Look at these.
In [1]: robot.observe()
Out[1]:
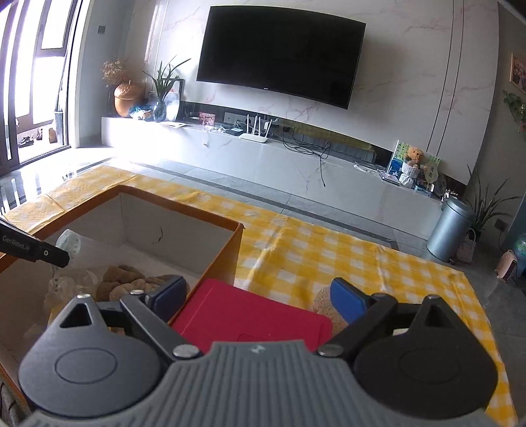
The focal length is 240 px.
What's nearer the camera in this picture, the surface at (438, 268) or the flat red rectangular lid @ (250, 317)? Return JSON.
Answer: {"value": "flat red rectangular lid @ (250, 317)"}
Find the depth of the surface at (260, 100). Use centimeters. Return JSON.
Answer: {"value_cm": 168}
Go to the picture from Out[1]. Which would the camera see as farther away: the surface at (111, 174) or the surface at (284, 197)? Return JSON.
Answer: {"value": "surface at (284, 197)"}
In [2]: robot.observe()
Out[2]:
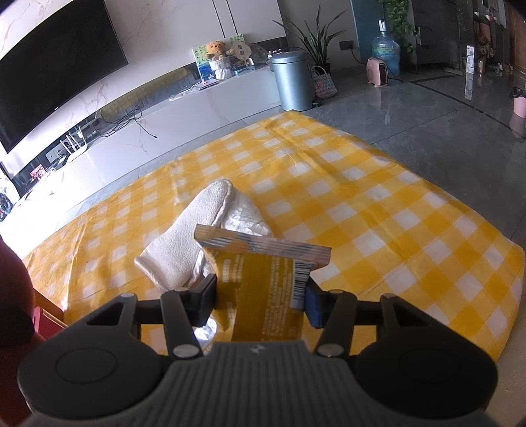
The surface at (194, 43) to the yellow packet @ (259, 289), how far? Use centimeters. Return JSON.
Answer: {"value_cm": 177}
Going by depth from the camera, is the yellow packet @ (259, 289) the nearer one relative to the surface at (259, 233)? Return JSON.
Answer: {"value": true}
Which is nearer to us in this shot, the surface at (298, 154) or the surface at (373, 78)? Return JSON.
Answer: {"value": "surface at (298, 154)"}
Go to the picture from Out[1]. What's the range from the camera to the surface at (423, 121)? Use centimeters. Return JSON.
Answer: {"value_cm": 136}
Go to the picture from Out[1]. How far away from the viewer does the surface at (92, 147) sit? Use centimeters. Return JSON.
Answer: {"value_cm": 189}
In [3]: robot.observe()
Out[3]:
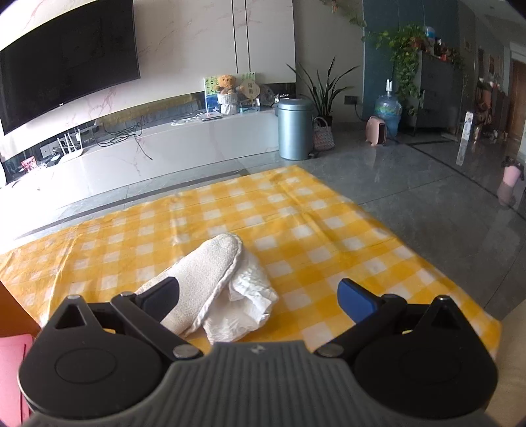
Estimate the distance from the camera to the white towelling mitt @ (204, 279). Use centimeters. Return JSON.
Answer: {"value_cm": 25}
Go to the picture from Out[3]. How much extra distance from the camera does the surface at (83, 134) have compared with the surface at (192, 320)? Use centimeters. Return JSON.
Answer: {"value_cm": 107}
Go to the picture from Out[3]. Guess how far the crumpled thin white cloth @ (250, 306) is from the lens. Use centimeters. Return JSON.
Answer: {"value_cm": 24}
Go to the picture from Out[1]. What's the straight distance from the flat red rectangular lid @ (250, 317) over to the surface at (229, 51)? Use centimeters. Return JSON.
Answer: {"value_cm": 185}
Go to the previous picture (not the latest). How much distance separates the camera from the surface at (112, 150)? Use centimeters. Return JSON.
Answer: {"value_cm": 132}
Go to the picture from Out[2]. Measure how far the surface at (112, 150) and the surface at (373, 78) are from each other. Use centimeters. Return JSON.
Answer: {"value_cm": 198}
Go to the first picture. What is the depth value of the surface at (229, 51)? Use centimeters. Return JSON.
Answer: {"value_cm": 147}
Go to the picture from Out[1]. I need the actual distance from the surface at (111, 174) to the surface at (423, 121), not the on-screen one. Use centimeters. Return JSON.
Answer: {"value_cm": 185}
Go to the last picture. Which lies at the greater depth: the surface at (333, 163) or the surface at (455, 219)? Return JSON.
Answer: {"value": "surface at (333, 163)"}
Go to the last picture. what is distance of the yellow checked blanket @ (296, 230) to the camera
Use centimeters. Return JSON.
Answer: {"value_cm": 38}
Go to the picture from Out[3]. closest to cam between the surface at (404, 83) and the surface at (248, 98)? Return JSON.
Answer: {"value": "surface at (248, 98)"}
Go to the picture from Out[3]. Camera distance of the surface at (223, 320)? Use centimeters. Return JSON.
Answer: {"value_cm": 23}
